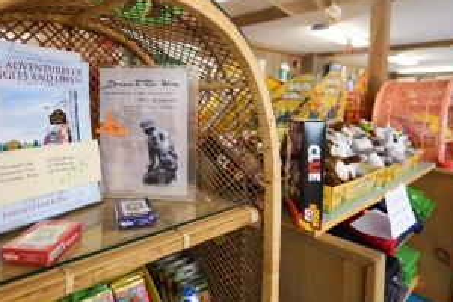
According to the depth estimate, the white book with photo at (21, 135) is 520 millimetres from the camera.
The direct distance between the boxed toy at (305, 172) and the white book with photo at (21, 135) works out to 546 millimetres.
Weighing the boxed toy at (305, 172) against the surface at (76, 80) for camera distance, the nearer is the surface at (76, 80).
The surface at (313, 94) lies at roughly 1080 millimetres from the camera.
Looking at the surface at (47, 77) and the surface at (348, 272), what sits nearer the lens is the surface at (47, 77).
